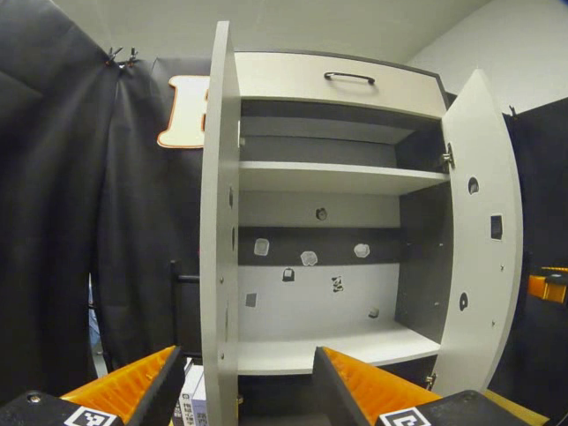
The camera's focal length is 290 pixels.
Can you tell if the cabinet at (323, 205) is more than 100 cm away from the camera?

No.

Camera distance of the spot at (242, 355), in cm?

About 52.5 cm.

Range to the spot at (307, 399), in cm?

About 59.8 cm.

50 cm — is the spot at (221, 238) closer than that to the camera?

Yes.

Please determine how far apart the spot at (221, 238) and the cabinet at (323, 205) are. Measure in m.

About 0.543 m.

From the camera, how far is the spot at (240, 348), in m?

About 0.561 m.

